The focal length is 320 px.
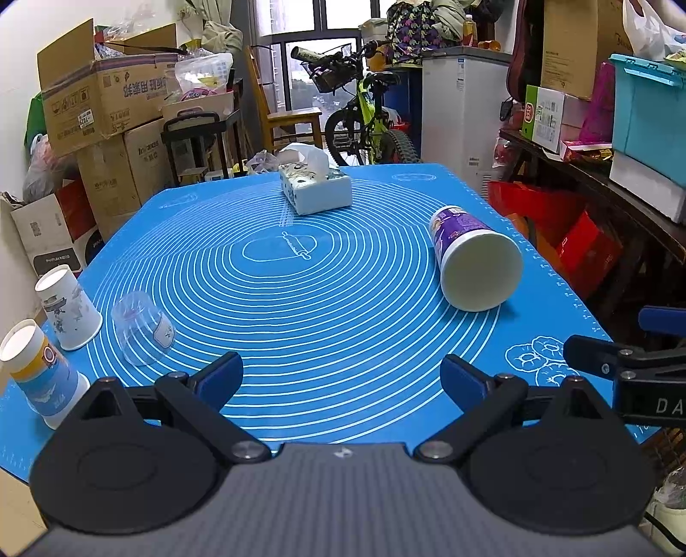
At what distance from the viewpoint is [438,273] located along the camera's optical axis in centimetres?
34.4

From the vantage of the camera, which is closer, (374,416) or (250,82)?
(374,416)

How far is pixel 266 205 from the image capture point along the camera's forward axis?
0.517 metres

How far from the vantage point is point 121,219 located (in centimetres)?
81.8

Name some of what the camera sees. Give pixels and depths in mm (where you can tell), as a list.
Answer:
- clear plastic cup (143, 327)
- white patterned tissue box (316, 188): 458 mm
- blue silicone baking mat (325, 300): 316 mm
- purple-and-white paper cup (473, 261): 262 mm

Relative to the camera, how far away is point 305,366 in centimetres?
25.0

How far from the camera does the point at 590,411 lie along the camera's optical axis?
6.6cm

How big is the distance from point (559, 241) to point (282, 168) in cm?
97.1

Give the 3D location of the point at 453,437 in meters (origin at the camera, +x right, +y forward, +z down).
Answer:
(0.025, 0.063, 0.035)

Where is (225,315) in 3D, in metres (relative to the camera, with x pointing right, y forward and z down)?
(-0.118, 0.304, 0.035)

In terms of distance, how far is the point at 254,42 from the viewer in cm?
178.4

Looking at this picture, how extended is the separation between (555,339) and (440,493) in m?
0.274

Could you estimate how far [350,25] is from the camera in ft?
7.539

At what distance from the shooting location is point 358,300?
313 millimetres

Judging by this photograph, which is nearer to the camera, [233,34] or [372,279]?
[372,279]

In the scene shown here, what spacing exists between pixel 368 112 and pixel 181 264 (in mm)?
1195

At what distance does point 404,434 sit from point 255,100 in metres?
2.011
